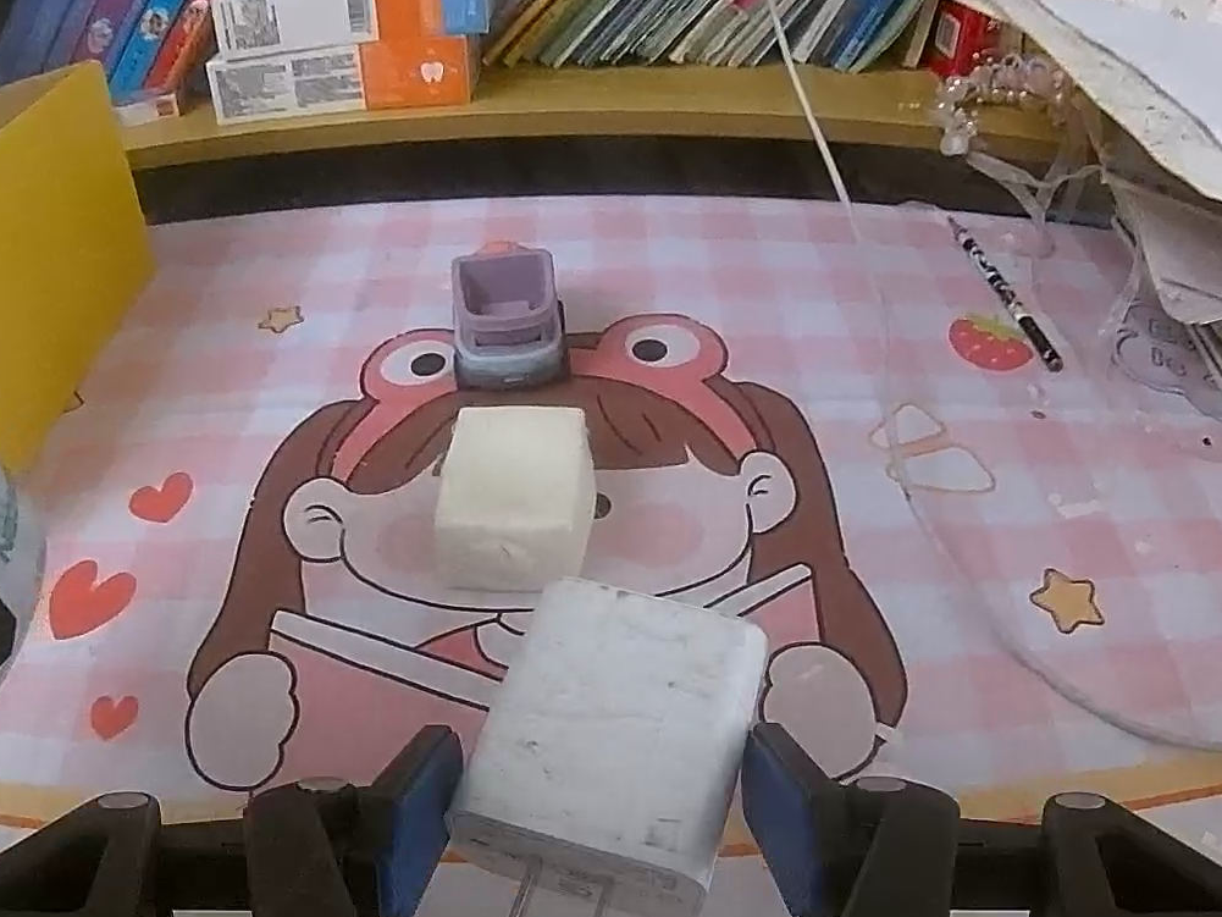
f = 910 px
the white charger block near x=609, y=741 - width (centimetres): 3.9
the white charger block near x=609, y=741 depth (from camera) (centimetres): 13.3
